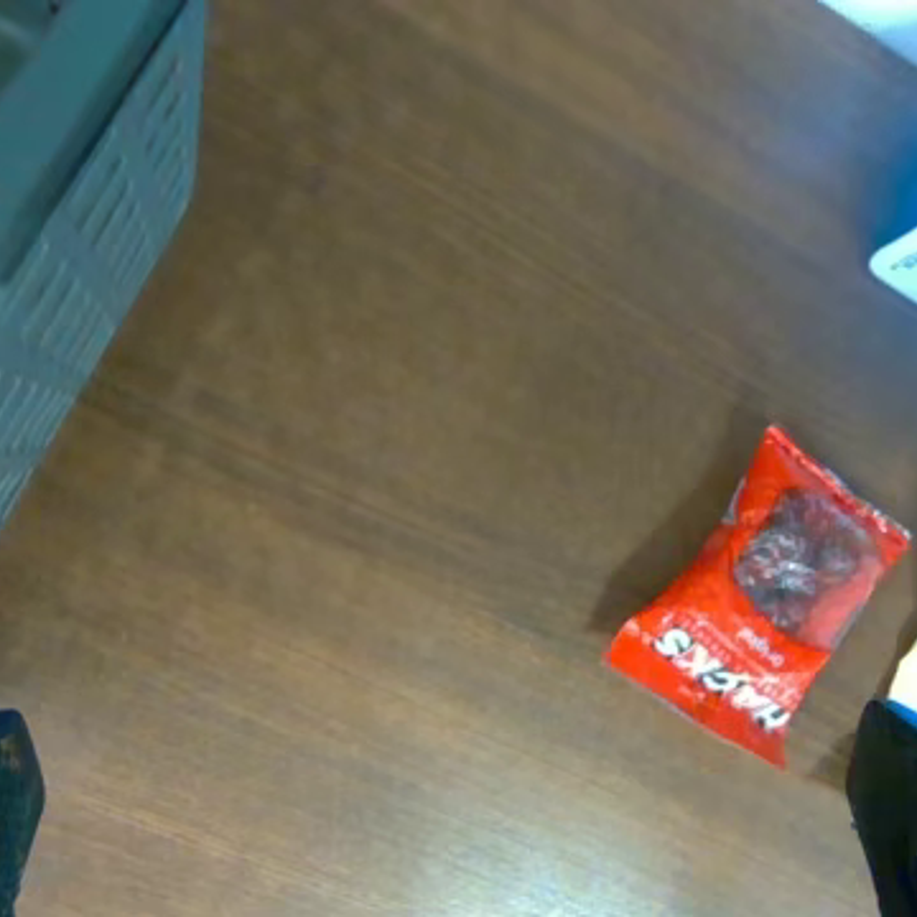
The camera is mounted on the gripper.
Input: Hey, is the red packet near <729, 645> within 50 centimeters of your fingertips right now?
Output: yes
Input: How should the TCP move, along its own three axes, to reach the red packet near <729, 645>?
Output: right: 15.1 centimeters; down: 21.4 centimeters; forward: 28.7 centimeters
